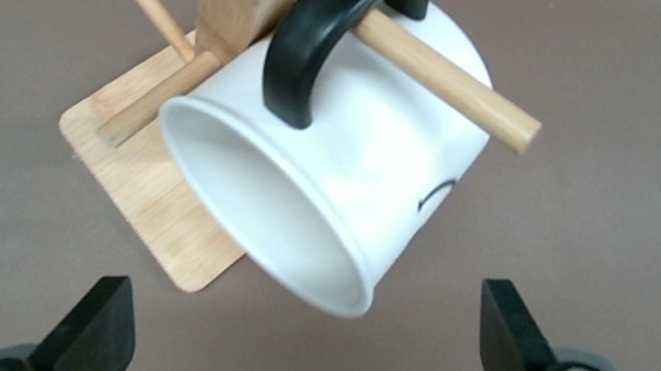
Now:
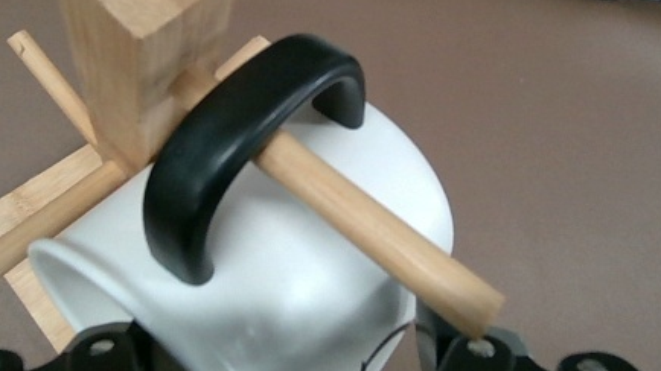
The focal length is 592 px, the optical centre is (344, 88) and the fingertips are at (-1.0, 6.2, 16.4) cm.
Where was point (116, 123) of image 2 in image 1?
[228, 11]
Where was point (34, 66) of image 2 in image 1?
out of view
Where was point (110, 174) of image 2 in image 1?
[210, 60]
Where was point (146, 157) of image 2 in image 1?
[250, 39]
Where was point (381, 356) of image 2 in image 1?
[432, 202]
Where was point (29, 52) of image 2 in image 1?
out of view
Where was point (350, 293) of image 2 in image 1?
[417, 139]
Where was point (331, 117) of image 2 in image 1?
[400, 11]
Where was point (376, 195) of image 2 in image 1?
[446, 56]
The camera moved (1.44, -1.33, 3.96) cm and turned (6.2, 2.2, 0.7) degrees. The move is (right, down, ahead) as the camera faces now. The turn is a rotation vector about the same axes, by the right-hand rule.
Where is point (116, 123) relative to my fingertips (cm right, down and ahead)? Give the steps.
Match in image 1: (228, 11)
Lens distortion: small
Without the rotation = (228, 11) rotated by (-6.2, -2.2, -0.7) degrees = (205, 77)
Shift in x = 205 - 116 = 89 px
Pixels from centre = 205 - 344 = -139 px
Depth = (focal length * move right - pixels from centre * move ahead) / shift = (592 * 1.44 - (-139) * 3.96) / 89 = (852.48 - (-550.44)) / 89 = 1402.92 / 89 = 15.8 cm
Right of the camera = (x - centre x) * depth / focal length = (116 - 344) * 15.8 / 592 = -6.1 cm
Down from the camera = (y - centre y) * depth / focal length = (123 - 88) * 15.8 / 592 = 0.9 cm
From the fingertips = (right, down, depth) - fingertips = (-6.1, 0.9, 15.8) - (-1.0, 6.2, 16.4) = (-5.1, -5.3, -0.6) cm
Between the fingers? no
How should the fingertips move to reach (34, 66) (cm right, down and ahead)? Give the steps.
Match in image 1: out of view, so can't triangulate
Estimated depth ≈ 27.0 cm
Right of the camera ≈ -14.3 cm
Down from the camera ≈ -1.0 cm
From the fingertips = (right, down, depth) - fingertips = (-14.3, -1.0, 27.0) - (-1.0, 6.2, 16.4) = (-13.3, -7.2, 10.6) cm
Between the fingers? no
